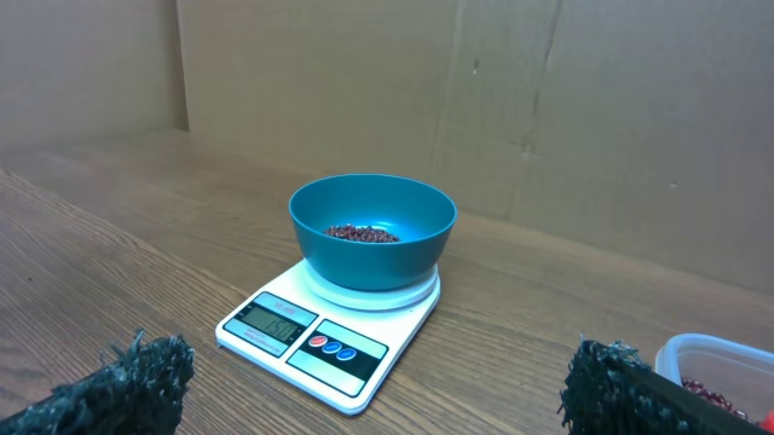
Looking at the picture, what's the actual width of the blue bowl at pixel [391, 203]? Approximately 14 cm.
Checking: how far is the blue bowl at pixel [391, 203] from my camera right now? Approximately 47 cm.
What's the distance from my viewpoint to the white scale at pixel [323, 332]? Approximately 34 cm.
